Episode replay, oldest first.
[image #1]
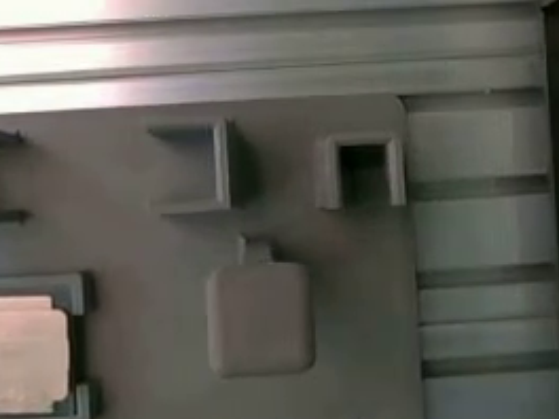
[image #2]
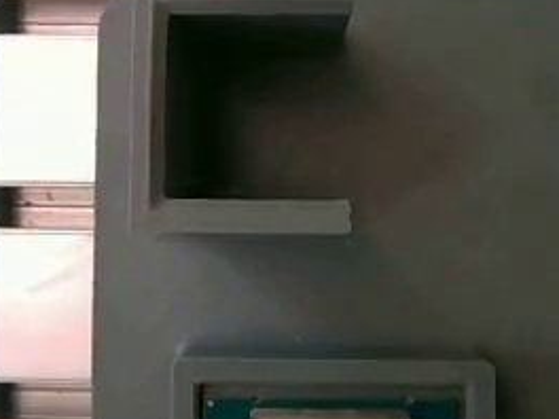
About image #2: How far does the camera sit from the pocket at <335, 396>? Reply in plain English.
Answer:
It's roughly 156 mm from the lens.
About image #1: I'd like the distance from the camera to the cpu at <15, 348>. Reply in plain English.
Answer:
The cpu at <15, 348> sits about 354 mm away.
